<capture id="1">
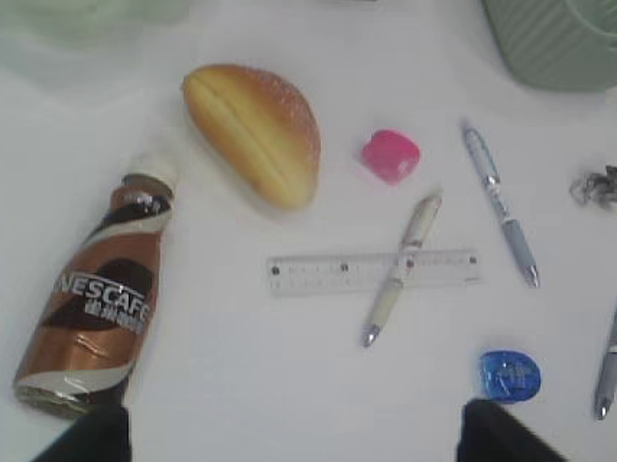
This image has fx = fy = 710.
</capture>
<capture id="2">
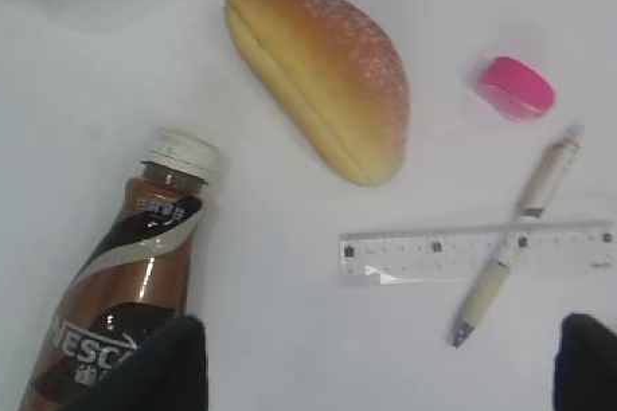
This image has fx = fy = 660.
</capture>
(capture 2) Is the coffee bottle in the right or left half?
left
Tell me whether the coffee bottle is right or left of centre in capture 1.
left
